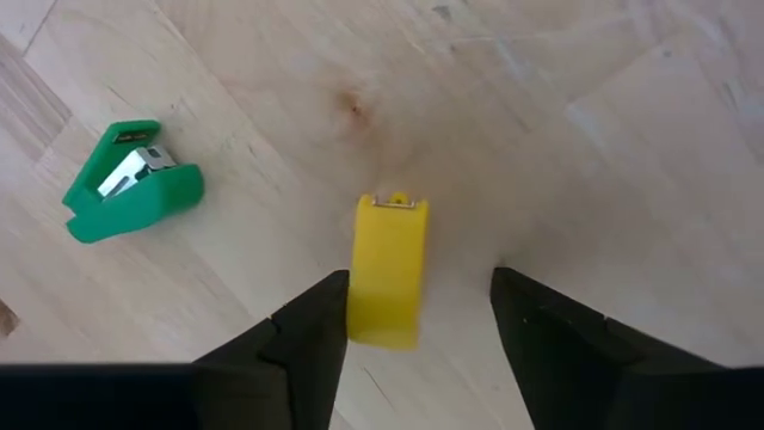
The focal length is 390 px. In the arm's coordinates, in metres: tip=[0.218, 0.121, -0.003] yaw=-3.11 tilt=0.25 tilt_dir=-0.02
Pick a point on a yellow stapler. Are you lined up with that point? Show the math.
Yellow stapler: at (388, 270)
Where the gripper would land: (420, 283)
Error right in the picture ≈ -0.006 m
Error up in the picture ≈ 0.012 m
Picture right, in the arm's axes = (cos(yaw), sin(yaw)) = (cos(-3.11), sin(-3.11)) = (-1.000, -0.032)
Picture up, in the arm's axes = (-sin(yaw), cos(yaw)) = (0.032, -1.000)
Move = error right × picture right + error up × picture up = -0.006 × (-1.000, -0.032) + 0.012 × (0.032, -1.000) = (0.006, -0.012) m
New position = tip + move = (0.218, 0.121) + (0.006, -0.012) = (0.224, 0.109) m
Distance to move = √(0.006² + (-0.012)²) = 0.013 m
Lined up (within 0.02 m)? 0.013 < 0.02, so yes
